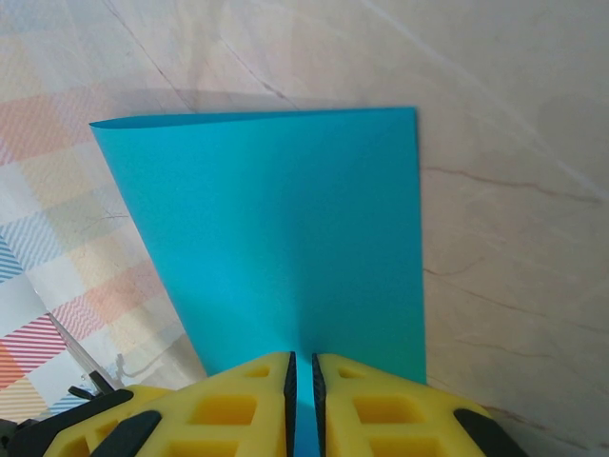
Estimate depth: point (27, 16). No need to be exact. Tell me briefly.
Looks like 0.12 metres.
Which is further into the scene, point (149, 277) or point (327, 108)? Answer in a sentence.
My answer is point (149, 277).
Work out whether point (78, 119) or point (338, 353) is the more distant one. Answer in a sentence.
Point (78, 119), it's more distant.
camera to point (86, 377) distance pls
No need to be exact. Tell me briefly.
0.62 metres, roughly.
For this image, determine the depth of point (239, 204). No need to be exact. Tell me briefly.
Somewhere near 0.08 metres.
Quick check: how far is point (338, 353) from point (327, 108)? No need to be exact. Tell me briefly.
roughly 0.06 metres
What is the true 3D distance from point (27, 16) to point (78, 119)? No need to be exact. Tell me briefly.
Around 0.03 metres, point to point.
